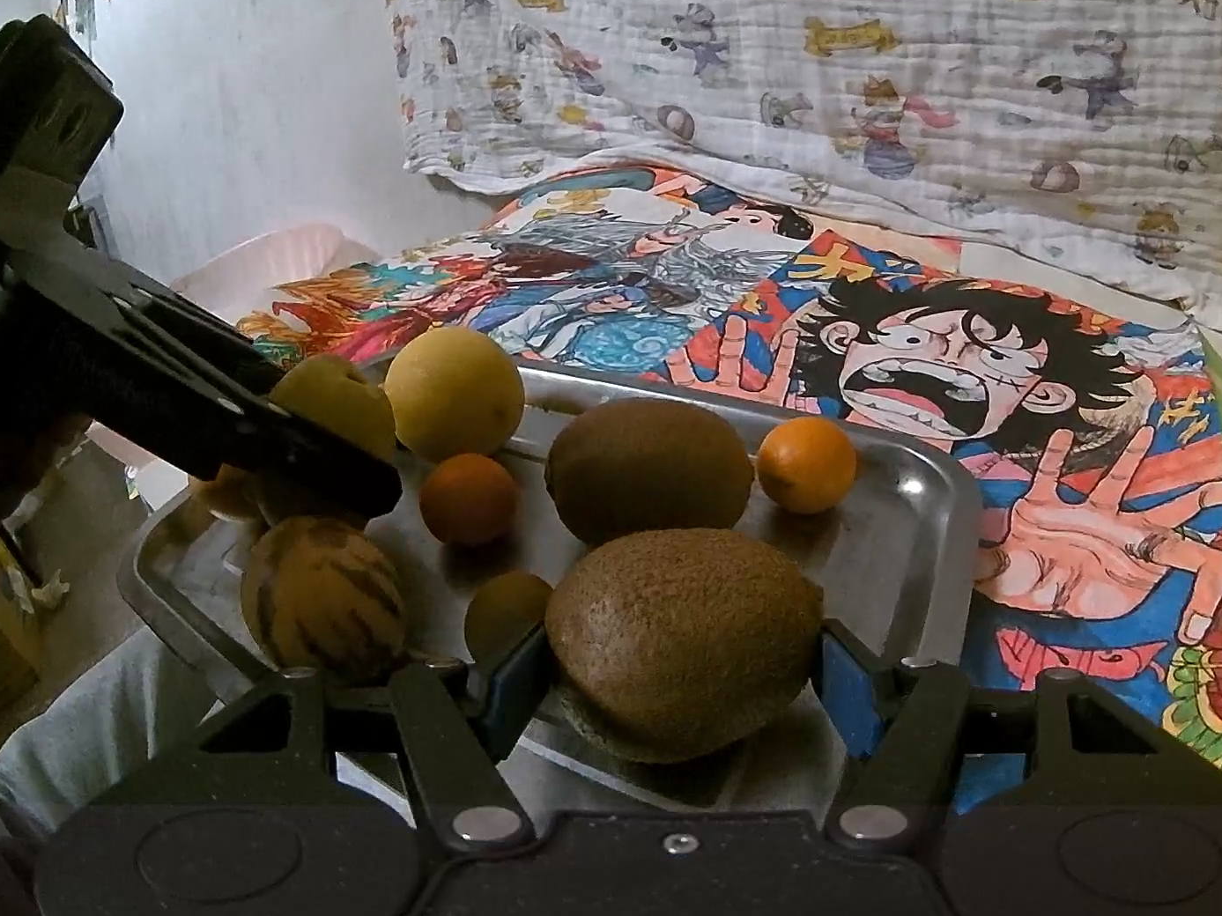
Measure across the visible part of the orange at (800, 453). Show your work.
Physical span ≈ 3.3 cm
Edge pixels: (785, 422), (828, 508)
Apparent span = sqrt((828 - 785)^2 + (508 - 422)^2) = 96 px
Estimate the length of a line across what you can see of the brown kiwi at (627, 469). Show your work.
Physical span ≈ 6.2 cm
Edge pixels: (546, 480), (746, 454)
Apparent span = sqrt((746 - 546)^2 + (480 - 454)^2) = 202 px
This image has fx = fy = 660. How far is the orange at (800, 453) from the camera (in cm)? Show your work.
Distance from the camera = focal length * physical span / apparent span = 660 * 3.3 / 96 = 22.7 cm
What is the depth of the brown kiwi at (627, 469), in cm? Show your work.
Distance from the camera = focal length * physical span / apparent span = 660 * 6.2 / 202 = 20.3 cm
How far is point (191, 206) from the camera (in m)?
1.252
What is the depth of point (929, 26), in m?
0.362
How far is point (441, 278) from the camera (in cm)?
41.2
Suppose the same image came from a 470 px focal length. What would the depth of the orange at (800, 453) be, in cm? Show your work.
Distance from the camera = focal length * physical span / apparent span = 470 * 3.3 / 96 = 16.2 cm
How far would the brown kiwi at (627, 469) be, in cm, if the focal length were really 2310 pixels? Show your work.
Distance from the camera = focal length * physical span / apparent span = 2310 * 6.2 / 202 = 70.9 cm
